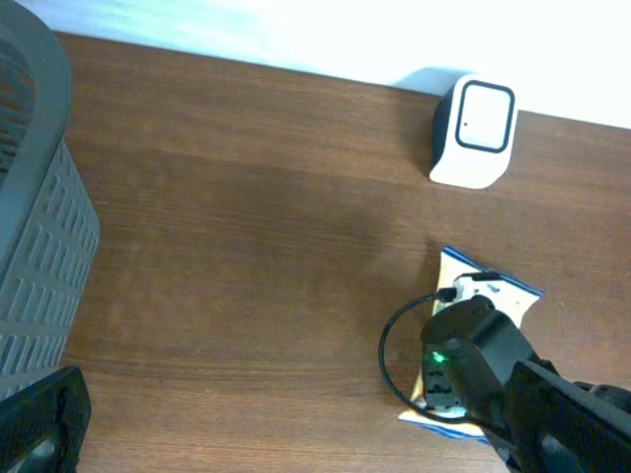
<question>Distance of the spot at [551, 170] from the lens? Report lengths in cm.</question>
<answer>approximately 64.4 centimeters</answer>
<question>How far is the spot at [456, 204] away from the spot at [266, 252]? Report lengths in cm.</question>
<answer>approximately 27.4 centimeters</answer>
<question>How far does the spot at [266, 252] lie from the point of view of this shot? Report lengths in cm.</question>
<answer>approximately 52.4 centimeters</answer>
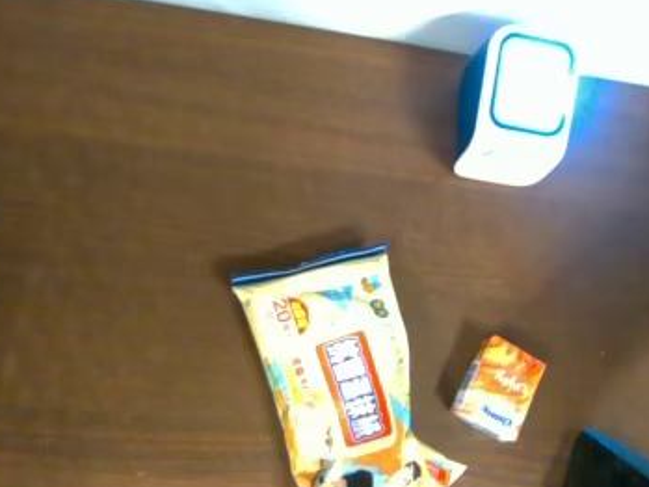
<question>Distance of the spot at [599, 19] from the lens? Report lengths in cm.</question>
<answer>approximately 60.3 centimeters</answer>
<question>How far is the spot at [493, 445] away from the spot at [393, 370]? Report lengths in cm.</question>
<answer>approximately 13.5 centimeters</answer>
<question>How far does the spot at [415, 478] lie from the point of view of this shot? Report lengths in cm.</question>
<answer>approximately 46.4 centimeters</answer>
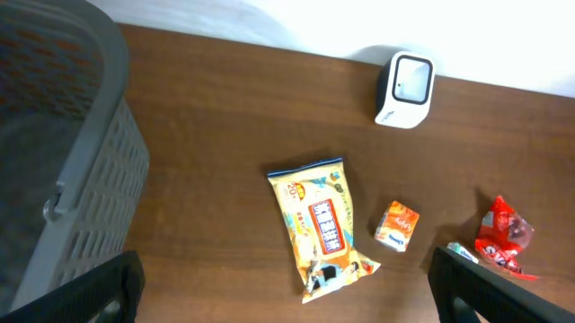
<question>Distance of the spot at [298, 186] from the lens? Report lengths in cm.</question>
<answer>approximately 50.0 centimeters</answer>
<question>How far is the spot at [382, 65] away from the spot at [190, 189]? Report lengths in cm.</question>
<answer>approximately 47.6 centimeters</answer>
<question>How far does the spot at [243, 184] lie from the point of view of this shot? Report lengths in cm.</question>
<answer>approximately 51.4 centimeters</answer>
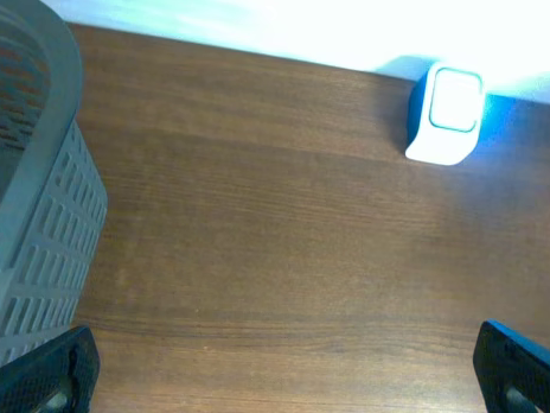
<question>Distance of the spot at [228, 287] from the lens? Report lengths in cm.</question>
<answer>approximately 49.9 centimeters</answer>
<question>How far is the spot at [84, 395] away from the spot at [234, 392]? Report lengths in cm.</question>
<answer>approximately 41.7 centimeters</answer>
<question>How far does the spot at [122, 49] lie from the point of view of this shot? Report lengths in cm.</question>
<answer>approximately 56.9 centimeters</answer>
